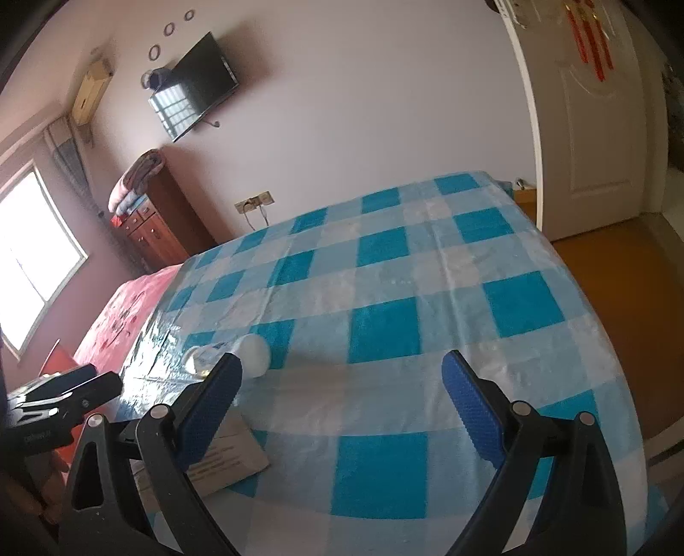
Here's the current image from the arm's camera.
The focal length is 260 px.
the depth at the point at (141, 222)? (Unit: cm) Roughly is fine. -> Around 172 cm.
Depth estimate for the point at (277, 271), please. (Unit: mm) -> Looks like 318 mm.
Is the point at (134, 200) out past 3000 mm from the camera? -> no
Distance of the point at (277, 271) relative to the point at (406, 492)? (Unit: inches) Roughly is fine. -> 11 in
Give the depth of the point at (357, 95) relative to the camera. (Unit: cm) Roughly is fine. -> 103 cm or so.
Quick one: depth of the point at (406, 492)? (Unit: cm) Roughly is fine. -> About 12 cm from the camera.
